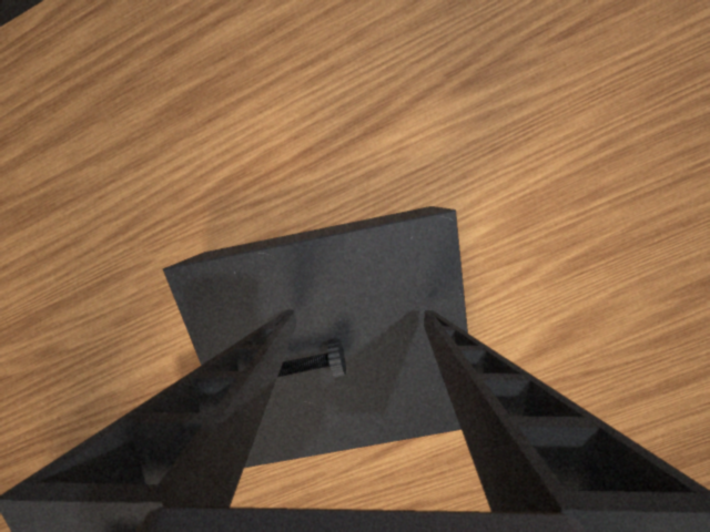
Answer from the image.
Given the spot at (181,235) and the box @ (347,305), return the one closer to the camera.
the box @ (347,305)
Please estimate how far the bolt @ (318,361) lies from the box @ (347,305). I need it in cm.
~3.4 centimetres
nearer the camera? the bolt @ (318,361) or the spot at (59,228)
the bolt @ (318,361)
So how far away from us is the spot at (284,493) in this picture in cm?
~24.7 centimetres
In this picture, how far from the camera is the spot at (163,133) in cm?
~16.8 centimetres
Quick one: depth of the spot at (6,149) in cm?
~16.8 centimetres
